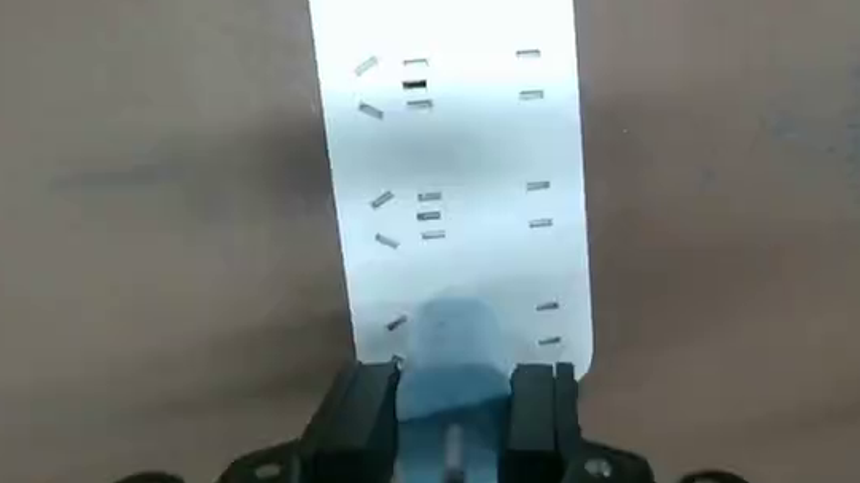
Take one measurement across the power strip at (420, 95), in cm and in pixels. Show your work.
Actual span ≈ 8.0 cm
Edge pixels: (321, 102), (577, 85)
Apparent span = √((577 - 321)² + (102 - 85)²) = 257 px
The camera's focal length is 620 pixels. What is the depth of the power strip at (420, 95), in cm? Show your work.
Depth = focal length · actual span / apparent span = 620 · 8.0 / 257 = 19.3 cm
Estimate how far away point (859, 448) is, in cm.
26.2
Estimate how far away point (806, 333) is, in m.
0.25
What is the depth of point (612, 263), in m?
0.23
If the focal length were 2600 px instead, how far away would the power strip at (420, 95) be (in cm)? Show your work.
Depth = focal length · actual span / apparent span = 2600 · 8.0 / 257 = 80.9 cm
